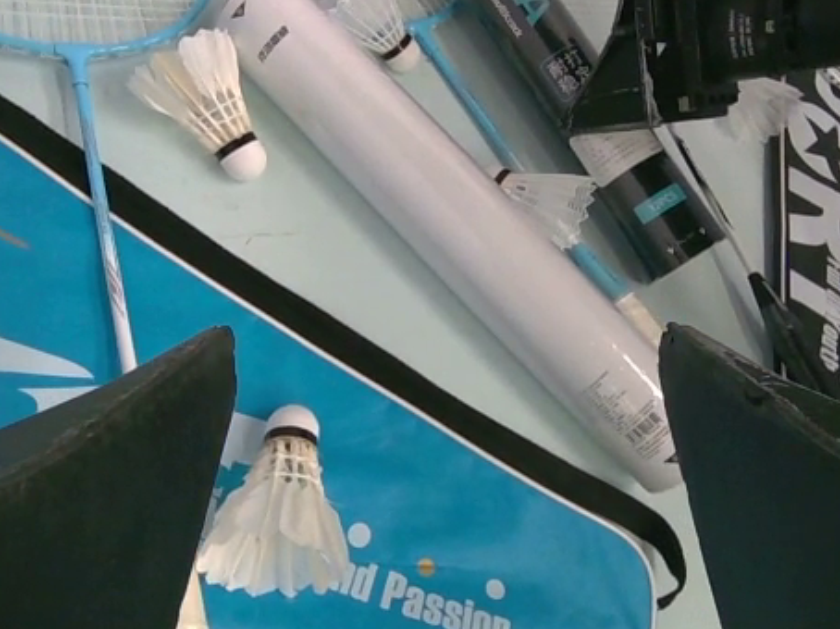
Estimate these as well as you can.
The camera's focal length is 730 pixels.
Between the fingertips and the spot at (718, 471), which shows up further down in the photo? The spot at (718, 471).
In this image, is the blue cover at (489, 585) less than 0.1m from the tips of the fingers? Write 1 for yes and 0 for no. 0
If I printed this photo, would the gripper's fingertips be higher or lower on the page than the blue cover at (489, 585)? Higher.
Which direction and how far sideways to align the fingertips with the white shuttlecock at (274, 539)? Left: 0.075m.
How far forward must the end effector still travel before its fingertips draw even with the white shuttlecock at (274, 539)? Approx. 0.021m.
